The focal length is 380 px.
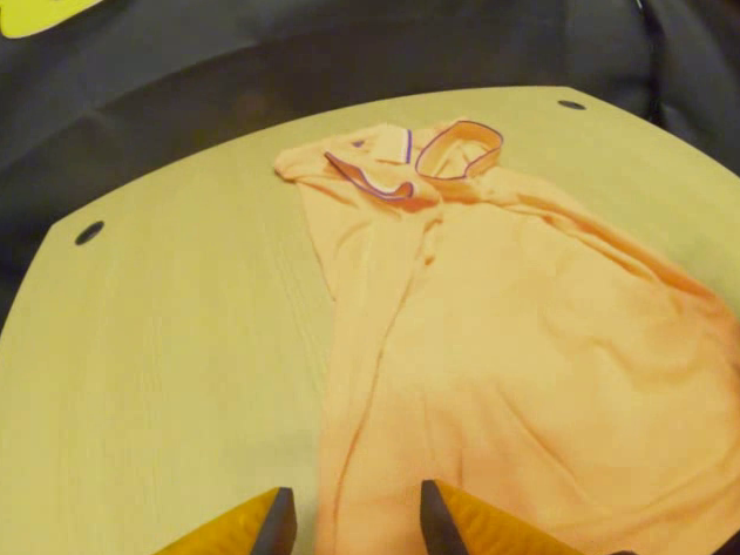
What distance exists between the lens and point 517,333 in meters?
0.225

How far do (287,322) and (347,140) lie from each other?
35.3 centimetres

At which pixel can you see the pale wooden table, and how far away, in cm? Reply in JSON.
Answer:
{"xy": [150, 350], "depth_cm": 26.7}

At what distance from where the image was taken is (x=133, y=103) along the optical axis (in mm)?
506

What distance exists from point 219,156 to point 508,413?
1.968ft

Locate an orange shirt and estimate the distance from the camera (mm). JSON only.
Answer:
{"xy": [525, 361], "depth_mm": 209}

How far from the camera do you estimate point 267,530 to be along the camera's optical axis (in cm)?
8.9

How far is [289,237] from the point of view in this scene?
0.350 metres

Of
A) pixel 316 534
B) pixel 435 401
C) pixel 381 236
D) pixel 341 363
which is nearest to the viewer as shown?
pixel 316 534

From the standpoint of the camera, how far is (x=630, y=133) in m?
0.498

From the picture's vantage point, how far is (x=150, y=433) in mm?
206

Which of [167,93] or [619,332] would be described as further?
[167,93]

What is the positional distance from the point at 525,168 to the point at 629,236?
0.561 feet

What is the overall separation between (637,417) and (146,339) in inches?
14.71

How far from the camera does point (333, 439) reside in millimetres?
189

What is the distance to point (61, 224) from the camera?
1.756 feet

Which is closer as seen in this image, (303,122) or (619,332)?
(619,332)

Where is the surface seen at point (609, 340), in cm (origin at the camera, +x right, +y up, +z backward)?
(16.0, -4.1, -21.0)

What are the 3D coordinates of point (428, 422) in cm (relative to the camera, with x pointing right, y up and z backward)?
(3.3, -9.0, -19.0)
